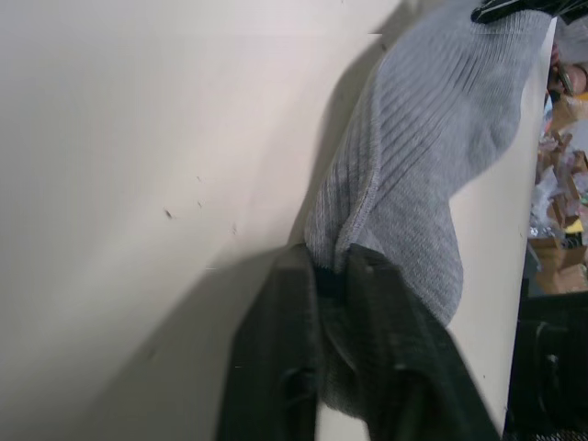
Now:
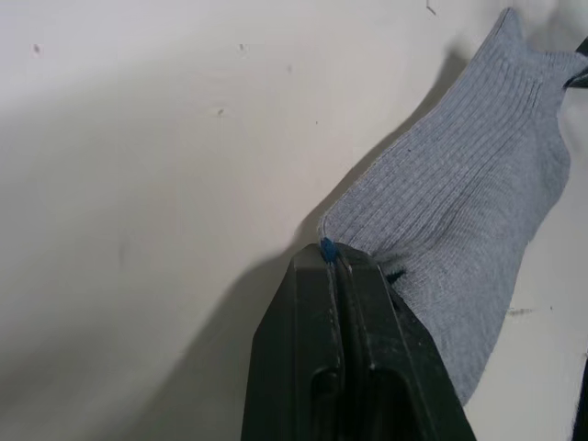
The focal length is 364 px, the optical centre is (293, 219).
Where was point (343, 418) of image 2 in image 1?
on the gripper
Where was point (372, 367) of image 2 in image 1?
on the gripper
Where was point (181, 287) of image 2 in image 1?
out of view
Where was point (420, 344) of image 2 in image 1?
on the gripper
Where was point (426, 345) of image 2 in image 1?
on the gripper
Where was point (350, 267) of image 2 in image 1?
on the gripper
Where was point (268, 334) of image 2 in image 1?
on the gripper
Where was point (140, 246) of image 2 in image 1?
out of view
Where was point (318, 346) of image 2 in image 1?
on the gripper
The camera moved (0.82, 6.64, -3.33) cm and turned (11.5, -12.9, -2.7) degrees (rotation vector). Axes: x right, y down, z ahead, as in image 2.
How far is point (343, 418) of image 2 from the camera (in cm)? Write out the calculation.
In image 1: it moves with the camera, so can't triangulate
Estimated depth ≈ 6.1 cm
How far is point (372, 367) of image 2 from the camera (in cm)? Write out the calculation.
In image 1: it moves with the camera, so can't triangulate
Estimated depth ≈ 5.6 cm
